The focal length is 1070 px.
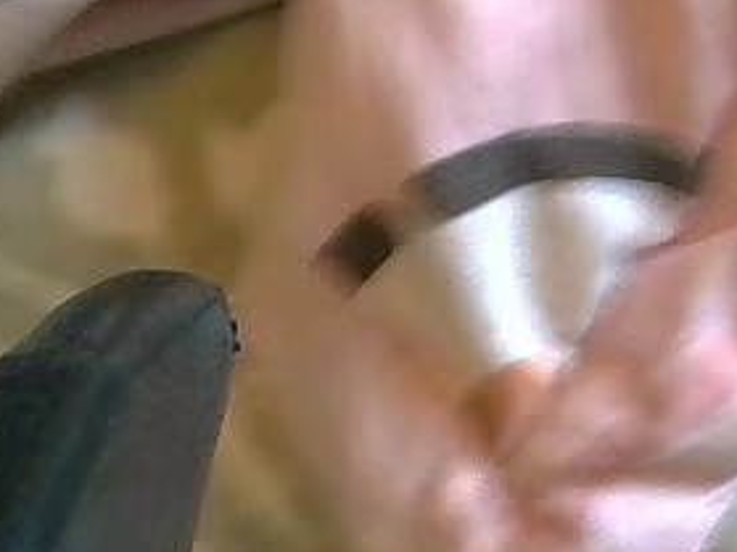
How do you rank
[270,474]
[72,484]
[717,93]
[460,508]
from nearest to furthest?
[72,484], [717,93], [460,508], [270,474]

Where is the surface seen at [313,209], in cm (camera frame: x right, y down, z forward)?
(-1.1, -1.4, 22.2)

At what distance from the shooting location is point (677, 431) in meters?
0.209

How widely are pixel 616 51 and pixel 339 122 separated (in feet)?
0.181

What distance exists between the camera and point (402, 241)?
0.209 meters

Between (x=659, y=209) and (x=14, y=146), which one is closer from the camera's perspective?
(x=659, y=209)

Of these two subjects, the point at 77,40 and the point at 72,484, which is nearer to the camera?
the point at 72,484

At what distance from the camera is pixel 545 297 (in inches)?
8.07

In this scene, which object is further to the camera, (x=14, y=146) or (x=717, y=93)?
(x=14, y=146)

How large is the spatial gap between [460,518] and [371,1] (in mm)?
108

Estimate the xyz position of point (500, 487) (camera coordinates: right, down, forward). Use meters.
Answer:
(0.027, 0.044, 0.218)

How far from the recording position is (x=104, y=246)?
269 millimetres

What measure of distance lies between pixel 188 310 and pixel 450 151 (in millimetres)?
113

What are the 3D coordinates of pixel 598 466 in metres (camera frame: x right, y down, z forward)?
(0.047, 0.039, 0.212)

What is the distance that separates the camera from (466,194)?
0.657 feet

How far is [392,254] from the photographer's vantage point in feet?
0.695

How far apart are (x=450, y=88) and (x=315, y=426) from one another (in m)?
0.090

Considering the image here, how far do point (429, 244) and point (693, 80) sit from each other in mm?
60

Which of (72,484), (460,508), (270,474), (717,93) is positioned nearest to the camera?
(72,484)

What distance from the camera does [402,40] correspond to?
7.61 inches

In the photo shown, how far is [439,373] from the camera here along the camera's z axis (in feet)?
0.710

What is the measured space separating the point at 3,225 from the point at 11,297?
0.018 metres

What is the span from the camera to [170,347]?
0.086 meters
